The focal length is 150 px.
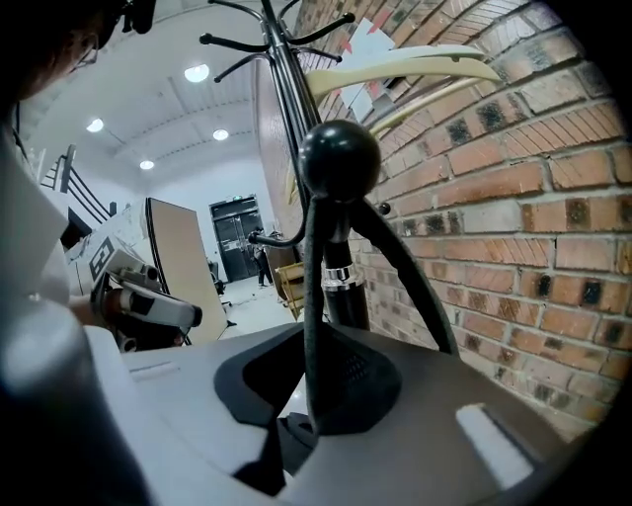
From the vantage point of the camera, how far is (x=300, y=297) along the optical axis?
1.616 metres

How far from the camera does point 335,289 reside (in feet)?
0.516

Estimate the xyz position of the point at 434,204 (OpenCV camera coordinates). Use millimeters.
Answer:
(281, -110, 289)

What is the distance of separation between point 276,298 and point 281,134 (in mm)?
2674

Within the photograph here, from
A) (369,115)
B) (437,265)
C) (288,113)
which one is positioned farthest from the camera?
(369,115)

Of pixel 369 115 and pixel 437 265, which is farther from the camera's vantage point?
pixel 369 115

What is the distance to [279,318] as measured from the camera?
2.009 meters

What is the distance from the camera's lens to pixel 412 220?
1.203 ft

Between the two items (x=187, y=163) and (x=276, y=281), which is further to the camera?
(x=187, y=163)

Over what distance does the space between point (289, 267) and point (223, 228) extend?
193.85 inches

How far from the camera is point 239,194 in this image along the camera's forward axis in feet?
16.673

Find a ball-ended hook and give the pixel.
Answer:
(339,162)

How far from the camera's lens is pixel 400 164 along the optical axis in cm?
34.3

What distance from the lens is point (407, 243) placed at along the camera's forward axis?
0.404 meters

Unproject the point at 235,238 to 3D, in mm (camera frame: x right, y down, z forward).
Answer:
(-3050, -457, 5273)

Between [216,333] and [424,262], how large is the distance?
229.5 cm

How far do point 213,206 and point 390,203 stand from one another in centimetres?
624.5

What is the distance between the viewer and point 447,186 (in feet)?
0.807
